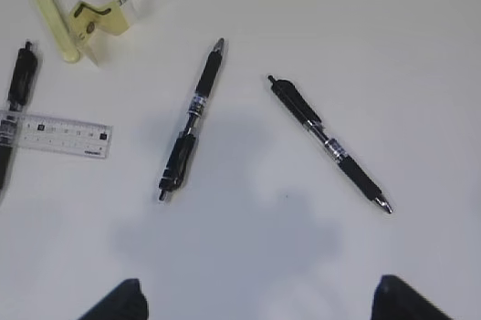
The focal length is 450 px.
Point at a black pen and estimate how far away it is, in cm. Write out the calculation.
Position in the image: (283, 87)
Edge pixels: (276, 80), (390, 213)
Apparent size = sqrt((390 - 276)**2 + (213 - 80)**2) = 175 px
Actual size ~ 13.9 cm
Depth = focal length * actual size / apparent size = 450 * 13.9 / 175 = 35.7 cm
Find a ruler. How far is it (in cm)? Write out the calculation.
Position in the image: (42, 133)
Edge pixels: (34, 149), (39, 116)
Apparent size = sqrt((39 - 34)**2 + (149 - 116)**2) = 33 px
Actual size ~ 2.8 cm
Depth = focal length * actual size / apparent size = 450 * 2.8 / 33 = 38.2 cm
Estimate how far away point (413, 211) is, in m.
0.34
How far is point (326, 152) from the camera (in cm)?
35.7
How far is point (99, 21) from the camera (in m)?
0.38
